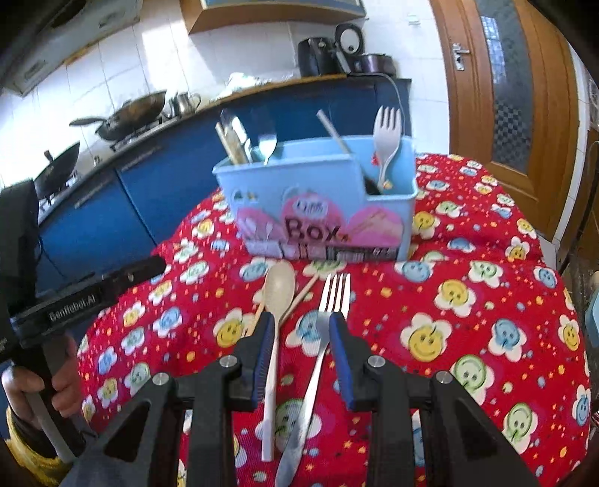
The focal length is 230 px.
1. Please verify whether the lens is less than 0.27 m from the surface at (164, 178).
no
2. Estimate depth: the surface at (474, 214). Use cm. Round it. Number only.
23
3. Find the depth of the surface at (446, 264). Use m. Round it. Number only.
0.19
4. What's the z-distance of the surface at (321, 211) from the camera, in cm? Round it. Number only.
20
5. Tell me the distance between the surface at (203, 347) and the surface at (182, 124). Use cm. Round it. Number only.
68
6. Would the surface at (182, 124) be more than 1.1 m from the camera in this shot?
no
